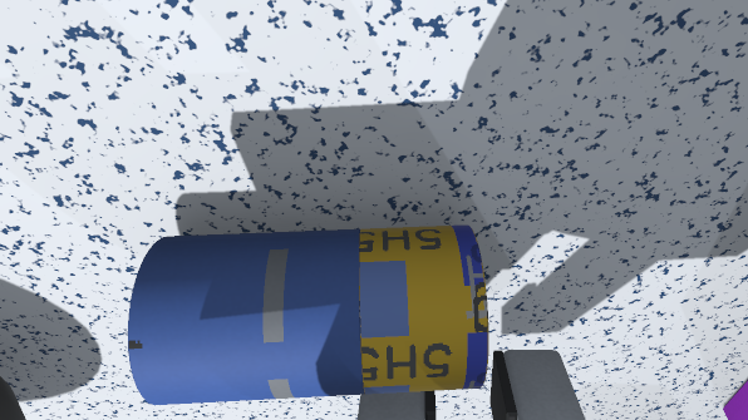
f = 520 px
### The gripper should point straight at the battery. How far must it move in each in-plane direction (mm)?
25 to the left and 33 up

### Compute the up-down displacement of point <456, 393> from the gripper's pointing axis in the gripper's own frame. Give it in mm.
27 down

### What's the sideways correction so the jaws line up with point <67, 393> (mm)?
95 to the left

